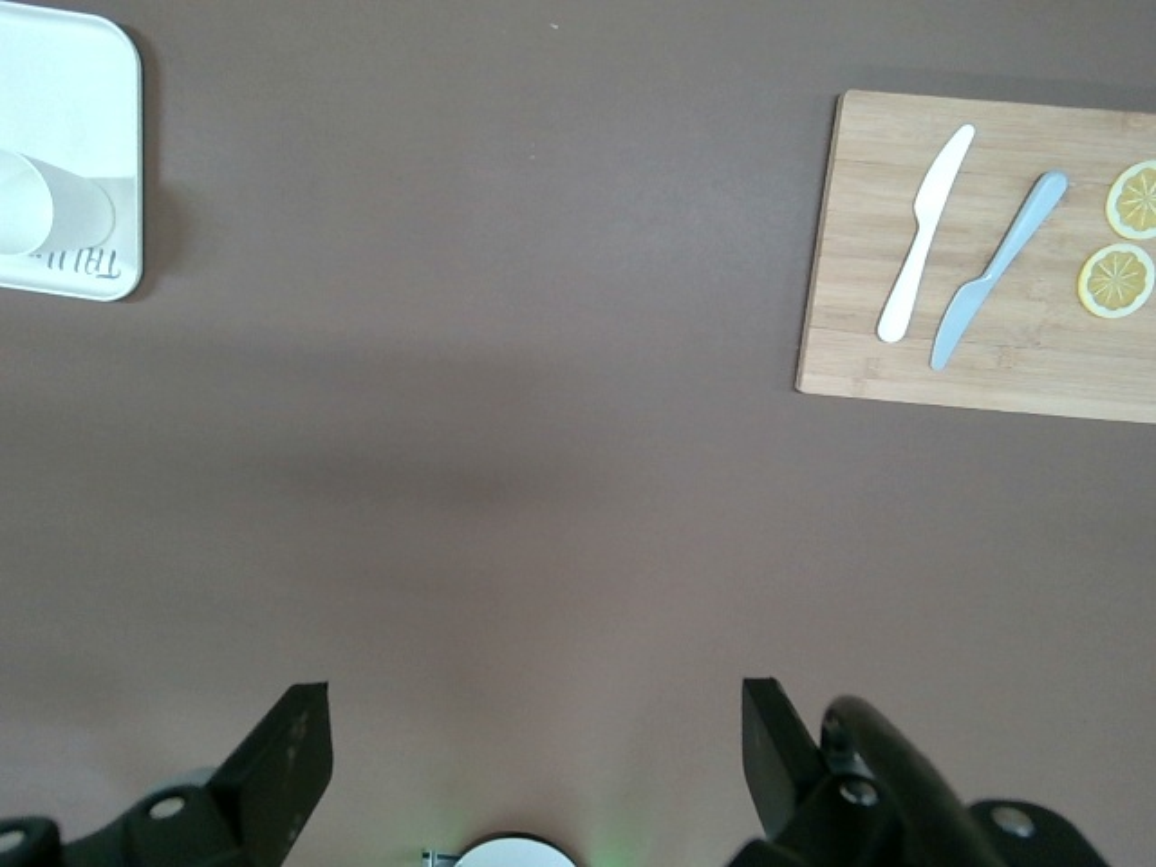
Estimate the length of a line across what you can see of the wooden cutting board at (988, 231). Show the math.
Physical size ≈ 23.9 cm
Endpoints: (975, 406), (999, 104)
Apparent size = sqrt((999 - 975)^2 + (406 - 104)^2) = 303 px
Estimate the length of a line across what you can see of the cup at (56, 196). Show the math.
Physical size ≈ 6.5 cm
Endpoints: (56, 167), (56, 250)
Apparent size = 250 - 167 = 83 px
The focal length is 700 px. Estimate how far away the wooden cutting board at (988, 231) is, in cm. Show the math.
Depth = focal length * physical size / apparent size = 700 * 23.9 / 303 = 55.2 cm
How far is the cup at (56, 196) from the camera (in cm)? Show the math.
Depth = focal length * physical size / apparent size = 700 * 6.5 / 83 = 54.8 cm
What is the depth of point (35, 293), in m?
0.60
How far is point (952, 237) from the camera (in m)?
0.56
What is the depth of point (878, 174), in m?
0.55
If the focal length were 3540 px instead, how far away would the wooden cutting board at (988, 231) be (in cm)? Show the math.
Depth = focal length * physical size / apparent size = 3540 * 23.9 / 303 = 279.2 cm
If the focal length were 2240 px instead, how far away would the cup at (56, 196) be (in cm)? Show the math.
Depth = focal length * physical size / apparent size = 2240 * 6.5 / 83 = 175.4 cm
